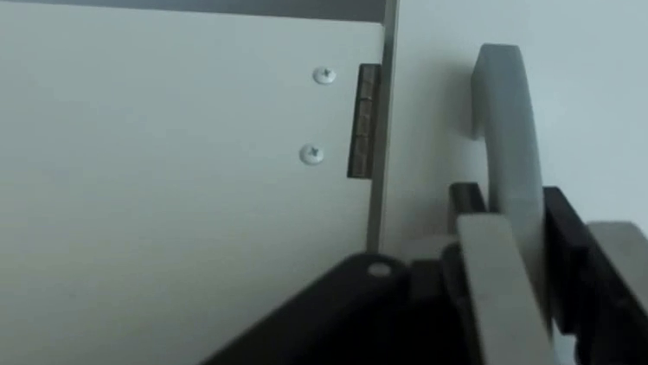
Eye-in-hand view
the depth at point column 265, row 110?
0.212 m
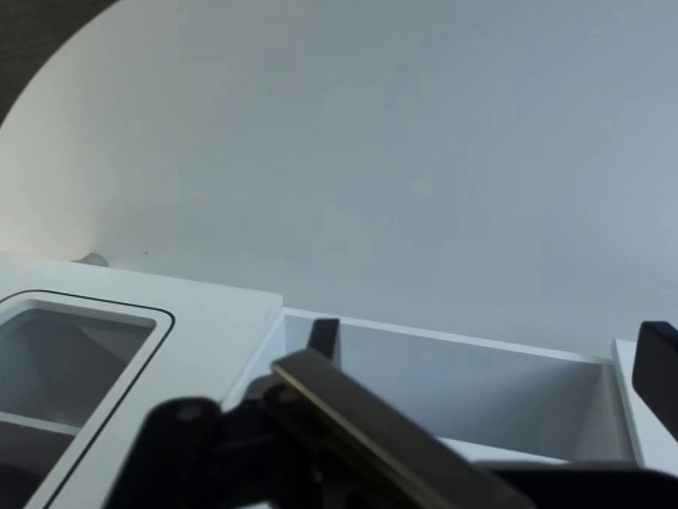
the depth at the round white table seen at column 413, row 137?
0.418 m
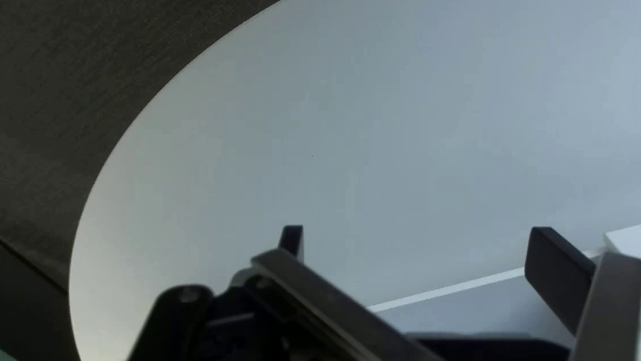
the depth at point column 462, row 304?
0.378 m
